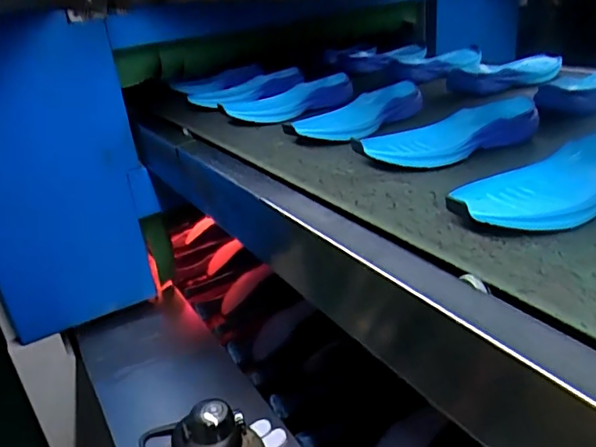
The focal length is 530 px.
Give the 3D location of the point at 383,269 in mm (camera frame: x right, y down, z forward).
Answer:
(71, 39, 436)

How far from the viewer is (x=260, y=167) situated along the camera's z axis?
712mm

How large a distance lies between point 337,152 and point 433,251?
0.293m

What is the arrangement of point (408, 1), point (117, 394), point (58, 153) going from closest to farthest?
point (117, 394) → point (58, 153) → point (408, 1)

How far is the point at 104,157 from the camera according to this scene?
1.075m

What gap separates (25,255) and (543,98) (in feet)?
4.239

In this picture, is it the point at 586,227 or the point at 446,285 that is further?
the point at 586,227

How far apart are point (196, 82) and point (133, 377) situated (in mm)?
641

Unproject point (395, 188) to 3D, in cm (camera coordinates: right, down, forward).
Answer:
(11.4, -4.1, 61.5)

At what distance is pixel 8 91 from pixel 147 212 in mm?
353

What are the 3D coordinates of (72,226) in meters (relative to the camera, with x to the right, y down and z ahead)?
(-0.552, 0.007, 1.286)

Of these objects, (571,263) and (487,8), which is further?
(487,8)

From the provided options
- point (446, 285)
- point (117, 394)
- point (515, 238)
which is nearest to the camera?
point (446, 285)

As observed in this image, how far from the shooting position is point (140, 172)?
1045 millimetres

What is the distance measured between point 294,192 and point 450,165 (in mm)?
202

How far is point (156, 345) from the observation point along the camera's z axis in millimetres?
1038

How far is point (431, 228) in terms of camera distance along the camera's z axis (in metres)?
0.521

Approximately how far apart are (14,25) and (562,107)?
866 mm

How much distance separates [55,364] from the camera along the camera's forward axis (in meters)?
1.052

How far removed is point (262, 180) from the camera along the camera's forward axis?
2.200 feet

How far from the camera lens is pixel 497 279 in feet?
1.401

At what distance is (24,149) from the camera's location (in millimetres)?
1159

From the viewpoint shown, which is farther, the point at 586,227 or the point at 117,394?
the point at 117,394
